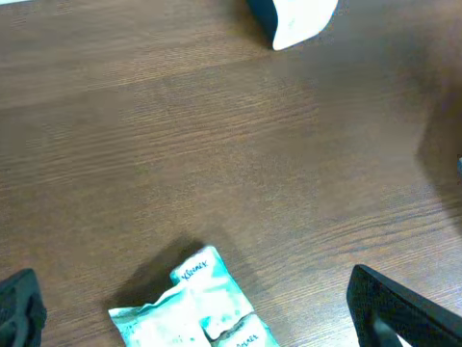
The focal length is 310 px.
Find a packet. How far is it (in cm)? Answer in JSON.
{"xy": [221, 303], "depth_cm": 30.1}
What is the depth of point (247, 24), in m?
0.426
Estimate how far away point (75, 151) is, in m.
0.358
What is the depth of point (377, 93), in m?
0.415
